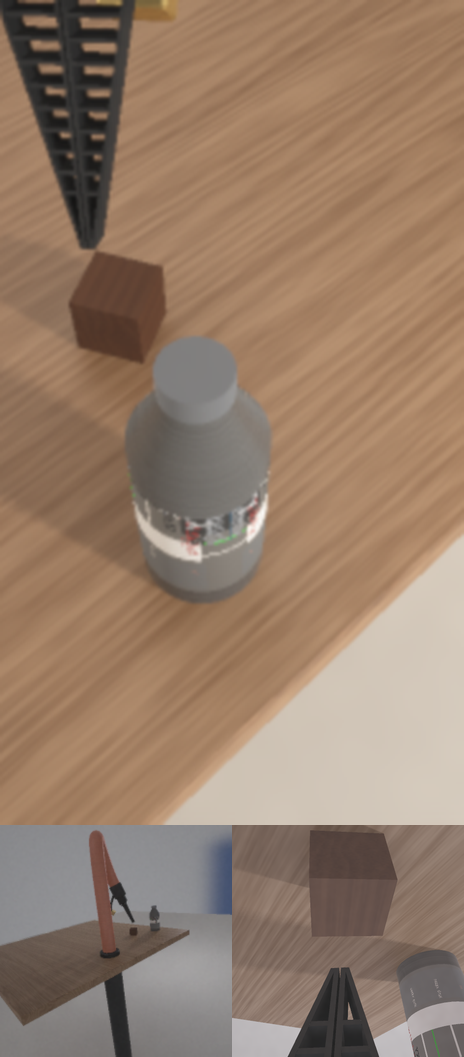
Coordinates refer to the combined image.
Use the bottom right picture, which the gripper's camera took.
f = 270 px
Tell me if the block near <350, 883> is farther away than the bottle near <440, 1007>. (yes/no)
No.
Pixel <442, 1004>: less than 8.3 cm from camera? (yes/no)
No.
Distance from camera: which is greater, pixel <436, 828> or pixel <333, 957>?
Pixel <333, 957>.
In this image, which is closer: pixel <333, 929> or pixel <232, 918>?
Pixel <333, 929>.
I'm trying to figure out how much farther back pixel <417, 1008> is than pixel <432, 875>. Any idea? Roughly is fine.
4 cm.
